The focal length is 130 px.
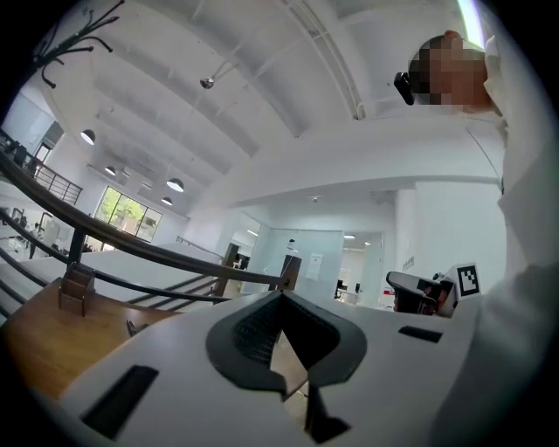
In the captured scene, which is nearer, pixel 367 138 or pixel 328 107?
pixel 367 138

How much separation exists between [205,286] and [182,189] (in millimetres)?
2811

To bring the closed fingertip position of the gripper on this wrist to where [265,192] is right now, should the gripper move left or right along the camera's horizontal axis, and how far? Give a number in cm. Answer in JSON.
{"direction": "left", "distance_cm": 26.8}

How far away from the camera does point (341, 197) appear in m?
3.381

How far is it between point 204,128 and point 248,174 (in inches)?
69.32

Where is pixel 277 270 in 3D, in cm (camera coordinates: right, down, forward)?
(-7.9, 141.4, 404.2)

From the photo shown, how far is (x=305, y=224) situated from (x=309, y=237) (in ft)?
1.483

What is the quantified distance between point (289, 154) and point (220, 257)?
2.425 metres

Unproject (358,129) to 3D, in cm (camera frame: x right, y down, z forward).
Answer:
(116.8, -143.3, 151.9)

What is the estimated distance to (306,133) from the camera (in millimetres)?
2263

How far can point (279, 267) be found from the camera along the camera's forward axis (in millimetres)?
4041

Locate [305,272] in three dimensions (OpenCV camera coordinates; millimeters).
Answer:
(702, 1302, 3472)

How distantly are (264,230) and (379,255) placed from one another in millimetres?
3595

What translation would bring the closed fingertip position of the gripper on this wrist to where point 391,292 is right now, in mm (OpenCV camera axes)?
(1652, 932, 1365)

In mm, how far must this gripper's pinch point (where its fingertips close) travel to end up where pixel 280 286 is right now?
1412

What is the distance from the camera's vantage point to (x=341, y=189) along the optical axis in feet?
5.011

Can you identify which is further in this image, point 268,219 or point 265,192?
point 268,219

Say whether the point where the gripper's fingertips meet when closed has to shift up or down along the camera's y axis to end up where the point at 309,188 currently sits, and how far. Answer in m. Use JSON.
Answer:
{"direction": "up", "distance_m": 0.557}

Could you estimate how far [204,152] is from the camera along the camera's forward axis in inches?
136.42

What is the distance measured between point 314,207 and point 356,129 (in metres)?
2.594

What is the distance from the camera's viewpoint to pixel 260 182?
2507 millimetres

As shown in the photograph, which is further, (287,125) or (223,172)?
(223,172)

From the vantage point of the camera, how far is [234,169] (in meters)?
3.818

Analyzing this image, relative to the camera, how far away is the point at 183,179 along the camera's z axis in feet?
15.315

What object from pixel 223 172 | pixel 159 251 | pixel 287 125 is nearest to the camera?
pixel 159 251

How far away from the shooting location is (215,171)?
4202 mm

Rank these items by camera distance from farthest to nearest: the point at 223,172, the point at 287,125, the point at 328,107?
1. the point at 223,172
2. the point at 287,125
3. the point at 328,107
